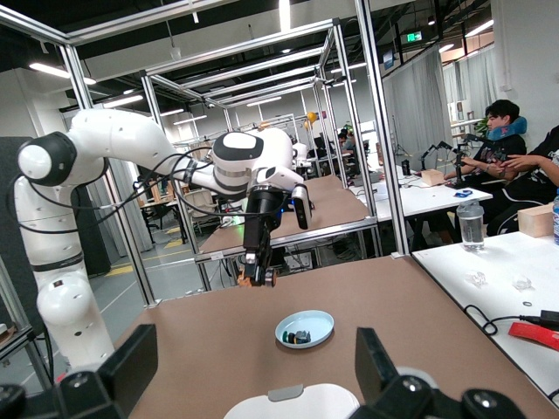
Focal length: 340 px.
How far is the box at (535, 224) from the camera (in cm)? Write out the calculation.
Actual size ≈ 12.5 cm
Opposite edges: (535, 206), (536, 237)
Apparent size = √((536 − 535)² + (237 − 206)²) = 31 px
Distance from the camera = focal length × actual size ÷ apparent size = 340 × 12.5 ÷ 31 = 137.1 cm
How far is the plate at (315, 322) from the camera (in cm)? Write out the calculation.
Actual size ≈ 18.2 cm
Opposite edges: (275, 335), (333, 323)
Apparent size = √((333 − 275)² + (335 − 323)²) = 59 px
Distance from the camera = focal length × actual size ÷ apparent size = 340 × 18.2 ÷ 59 = 104.9 cm
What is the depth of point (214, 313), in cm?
130.1
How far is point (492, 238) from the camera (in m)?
1.399
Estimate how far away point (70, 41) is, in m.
1.306
